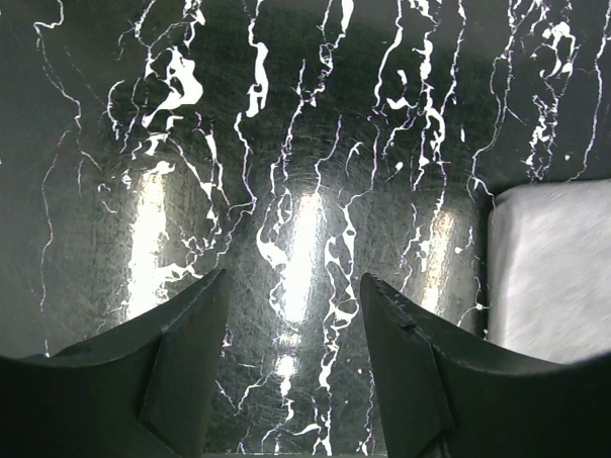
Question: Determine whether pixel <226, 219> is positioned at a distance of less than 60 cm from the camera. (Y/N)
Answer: Y.

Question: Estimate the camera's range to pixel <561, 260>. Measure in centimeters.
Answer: 35.5

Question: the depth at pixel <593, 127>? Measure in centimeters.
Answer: 34.3

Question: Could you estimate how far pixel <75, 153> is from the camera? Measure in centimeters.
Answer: 27.0

